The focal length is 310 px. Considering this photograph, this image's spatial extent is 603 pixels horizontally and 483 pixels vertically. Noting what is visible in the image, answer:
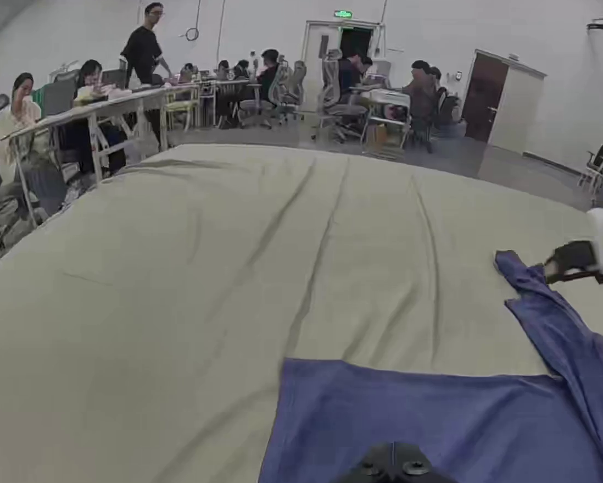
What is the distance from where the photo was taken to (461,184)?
1.06 meters

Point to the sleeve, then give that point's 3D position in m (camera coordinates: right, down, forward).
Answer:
[541, 306], at (0.413, 0.100, 0.423)

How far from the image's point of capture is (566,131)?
5.32 m

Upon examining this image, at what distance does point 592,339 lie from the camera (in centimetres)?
32.8

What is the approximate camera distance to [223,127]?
4.83 meters

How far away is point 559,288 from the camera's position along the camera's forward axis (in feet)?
1.59

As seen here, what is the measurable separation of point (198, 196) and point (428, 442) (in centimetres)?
74.7

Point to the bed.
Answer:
(146, 314)

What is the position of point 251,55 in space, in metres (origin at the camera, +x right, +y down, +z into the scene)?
(-1.372, -4.237, 6.538)

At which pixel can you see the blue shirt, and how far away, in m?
[430,432], 0.260 m

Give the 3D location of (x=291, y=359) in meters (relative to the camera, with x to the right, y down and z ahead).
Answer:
(-0.015, 0.136, 0.353)

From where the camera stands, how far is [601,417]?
0.22 m

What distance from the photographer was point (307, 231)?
0.63 metres

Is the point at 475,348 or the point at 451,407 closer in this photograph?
the point at 451,407

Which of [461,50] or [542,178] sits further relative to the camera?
[461,50]

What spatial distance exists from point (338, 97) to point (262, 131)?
1304mm

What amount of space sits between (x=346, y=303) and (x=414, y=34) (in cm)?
714.3

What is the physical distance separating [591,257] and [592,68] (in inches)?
329.62

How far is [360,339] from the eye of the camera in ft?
1.25

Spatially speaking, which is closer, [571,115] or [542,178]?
[542,178]
